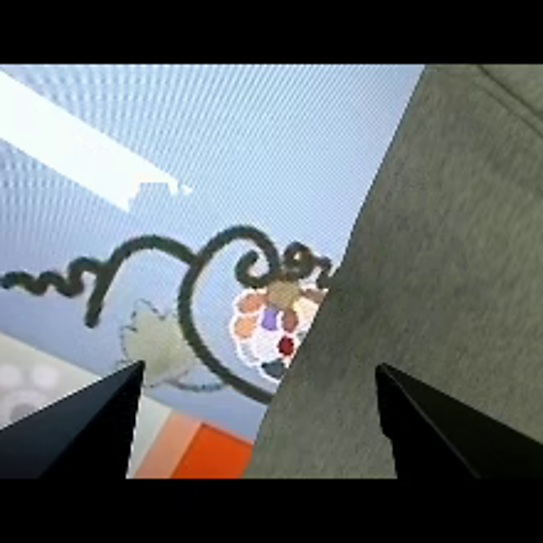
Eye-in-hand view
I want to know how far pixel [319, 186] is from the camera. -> 0.306 metres
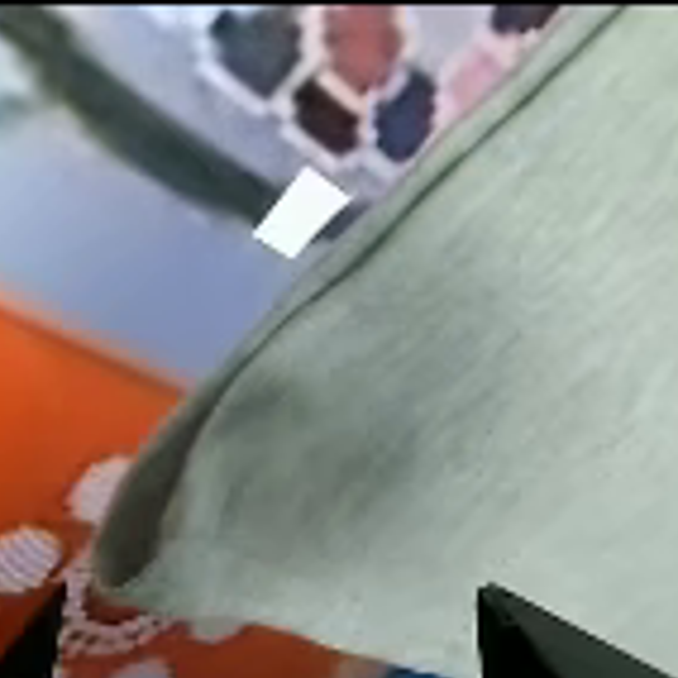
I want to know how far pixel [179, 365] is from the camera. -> 0.174 metres
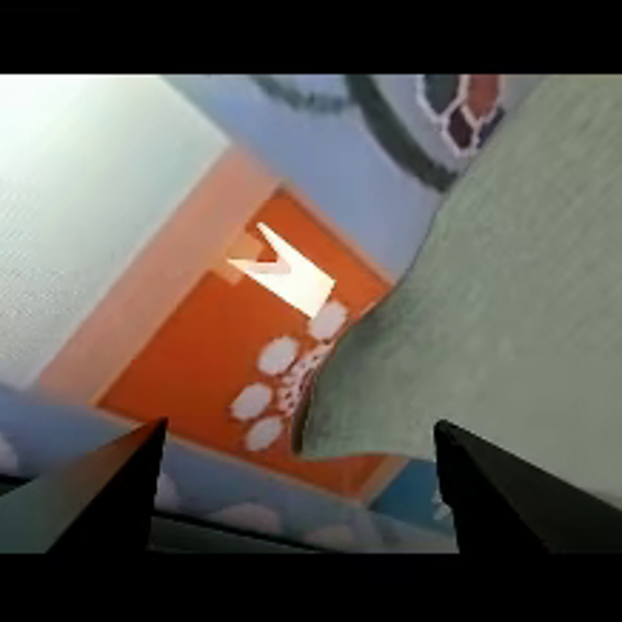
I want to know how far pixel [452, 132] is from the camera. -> 0.194 metres
